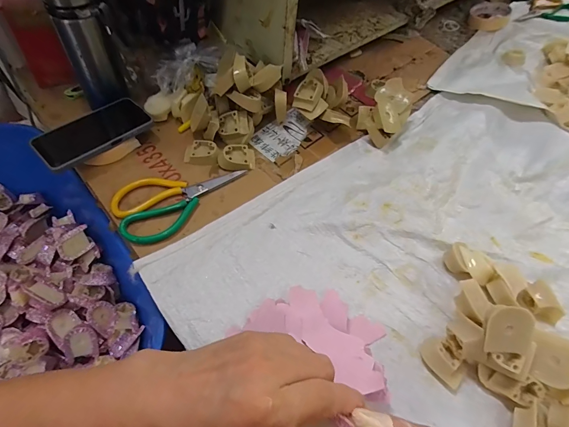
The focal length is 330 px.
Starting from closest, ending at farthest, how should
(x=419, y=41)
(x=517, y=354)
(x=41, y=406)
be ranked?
(x=41, y=406) < (x=517, y=354) < (x=419, y=41)

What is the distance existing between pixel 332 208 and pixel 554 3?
846 millimetres

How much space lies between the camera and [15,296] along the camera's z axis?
1.446 feet

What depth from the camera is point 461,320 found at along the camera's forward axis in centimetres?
35.7

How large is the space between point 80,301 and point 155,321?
0.391 ft

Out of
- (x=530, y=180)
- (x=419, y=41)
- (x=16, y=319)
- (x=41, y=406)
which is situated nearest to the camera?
(x=41, y=406)

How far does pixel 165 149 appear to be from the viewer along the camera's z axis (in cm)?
51.9

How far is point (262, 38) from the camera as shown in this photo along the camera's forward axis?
1.767ft

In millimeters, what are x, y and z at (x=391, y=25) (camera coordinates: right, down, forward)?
(212, -375, 664)

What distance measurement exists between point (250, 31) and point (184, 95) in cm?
15.9

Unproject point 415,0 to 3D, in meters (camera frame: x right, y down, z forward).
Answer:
(0.257, -0.422, 0.664)

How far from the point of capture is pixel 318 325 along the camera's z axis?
35.4 centimetres

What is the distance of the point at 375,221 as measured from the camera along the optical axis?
46.5 cm

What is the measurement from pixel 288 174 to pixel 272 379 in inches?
14.09

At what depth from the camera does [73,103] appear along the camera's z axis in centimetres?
55.2

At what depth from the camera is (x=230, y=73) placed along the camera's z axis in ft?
1.560

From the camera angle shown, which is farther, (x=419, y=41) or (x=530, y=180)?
(x=419, y=41)

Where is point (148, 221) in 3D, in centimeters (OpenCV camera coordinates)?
(-18.6, 1.1, 43.5)

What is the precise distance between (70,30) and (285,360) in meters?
0.510

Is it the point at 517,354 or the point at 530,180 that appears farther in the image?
the point at 530,180

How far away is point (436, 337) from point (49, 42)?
72.9 cm

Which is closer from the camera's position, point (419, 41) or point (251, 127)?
point (251, 127)

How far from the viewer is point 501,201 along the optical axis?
0.505m
